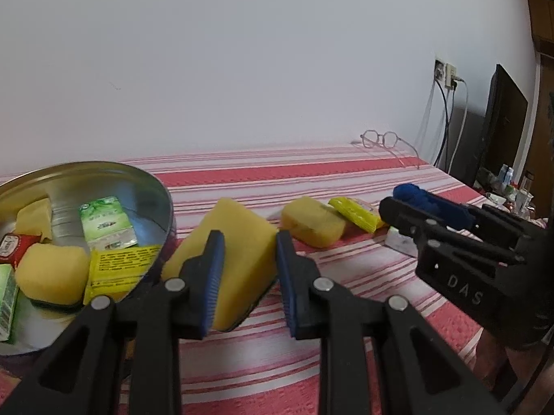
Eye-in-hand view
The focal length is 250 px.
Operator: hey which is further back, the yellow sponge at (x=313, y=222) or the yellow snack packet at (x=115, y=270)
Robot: The yellow sponge.
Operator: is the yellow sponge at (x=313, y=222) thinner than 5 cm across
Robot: No.
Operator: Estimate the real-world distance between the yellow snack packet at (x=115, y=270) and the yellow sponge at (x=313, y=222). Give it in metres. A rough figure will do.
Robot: 0.20 m.
